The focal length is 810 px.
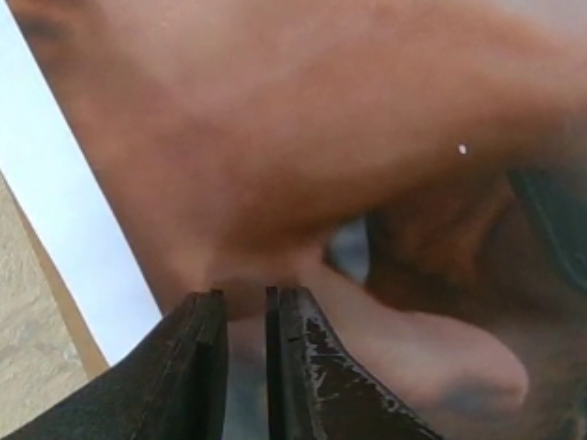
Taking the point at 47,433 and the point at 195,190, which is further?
the point at 195,190

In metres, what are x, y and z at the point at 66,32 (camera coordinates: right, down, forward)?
(-0.039, -0.033, 0.138)

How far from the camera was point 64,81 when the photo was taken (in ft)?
0.47

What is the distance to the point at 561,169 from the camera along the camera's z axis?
0.13m

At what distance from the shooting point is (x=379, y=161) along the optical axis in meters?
0.14

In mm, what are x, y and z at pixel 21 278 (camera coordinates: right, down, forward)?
(-55, 12, 162)

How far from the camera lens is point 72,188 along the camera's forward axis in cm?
15.1

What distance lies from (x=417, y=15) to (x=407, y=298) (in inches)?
2.03

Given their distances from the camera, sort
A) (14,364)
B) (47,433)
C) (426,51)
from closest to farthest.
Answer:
(47,433) → (426,51) → (14,364)

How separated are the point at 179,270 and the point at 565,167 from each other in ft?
0.24

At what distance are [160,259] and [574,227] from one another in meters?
0.07

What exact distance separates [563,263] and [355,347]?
0.04 meters

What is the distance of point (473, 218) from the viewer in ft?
0.46

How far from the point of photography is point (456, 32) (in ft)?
0.41

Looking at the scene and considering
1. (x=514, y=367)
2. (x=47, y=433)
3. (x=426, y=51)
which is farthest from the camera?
(x=514, y=367)

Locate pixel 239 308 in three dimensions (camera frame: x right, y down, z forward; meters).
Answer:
(-0.010, 0.017, 0.155)

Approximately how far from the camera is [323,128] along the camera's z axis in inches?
5.38

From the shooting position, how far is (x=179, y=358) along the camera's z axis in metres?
0.11

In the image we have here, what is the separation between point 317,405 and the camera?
0.09 metres

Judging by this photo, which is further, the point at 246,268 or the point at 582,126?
the point at 246,268

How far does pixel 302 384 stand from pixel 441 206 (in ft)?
0.17
